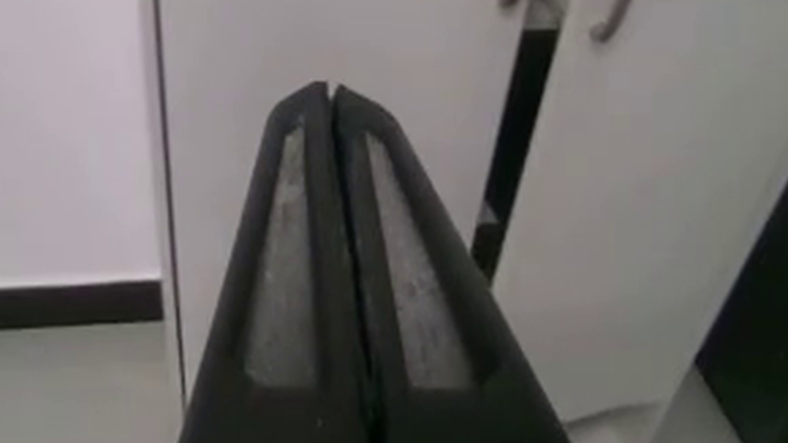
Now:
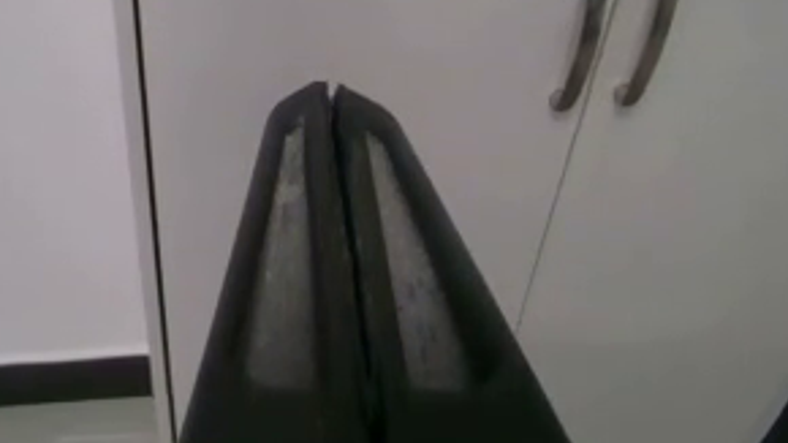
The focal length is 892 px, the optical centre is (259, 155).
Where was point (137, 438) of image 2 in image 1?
[144, 357]
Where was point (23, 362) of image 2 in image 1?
[40, 285]
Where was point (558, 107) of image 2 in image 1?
[501, 6]
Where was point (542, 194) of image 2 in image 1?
[496, 88]
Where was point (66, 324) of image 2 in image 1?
[80, 249]
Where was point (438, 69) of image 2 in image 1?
out of view
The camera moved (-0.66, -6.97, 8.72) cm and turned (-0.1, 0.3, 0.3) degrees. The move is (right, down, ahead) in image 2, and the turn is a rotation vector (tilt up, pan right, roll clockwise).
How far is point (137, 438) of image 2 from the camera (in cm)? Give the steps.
In image 1: (144, 357)
Lens distortion: small
With the camera's turn undone = (144, 357) rotated by (0.1, -0.3, -0.3) degrees = (140, 356)
Disparity in y = 356 − 438 = -82 px
Pixels from centre = 356 − 155 = 201 px
Depth = (focal length × move down − pixels from centre × move ahead) / disparity = (892 × (-6.97) − 201 × 8.72) / (-82) = (-6217.24 − 1752.72) / (-82) = -7969.96 / (-82) = 97.2 cm
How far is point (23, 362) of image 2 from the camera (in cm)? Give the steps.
In image 1: (40, 285)
Lens distortion: small
With the camera's turn undone = (40, 285) rotated by (0.1, -0.3, -0.3) degrees = (36, 285)
Disparity in y = 285 − 362 = -77 px
Pixels from centre = 285 − 155 = 130 px
Depth = (focal length × move down − pixels from centre × move ahead) / disparity = (892 × (-6.97) − 130 × 8.72) / (-77) = (-6217.24 − 1133.6) / (-77) = -7350.84 / (-77) = 95.5 cm
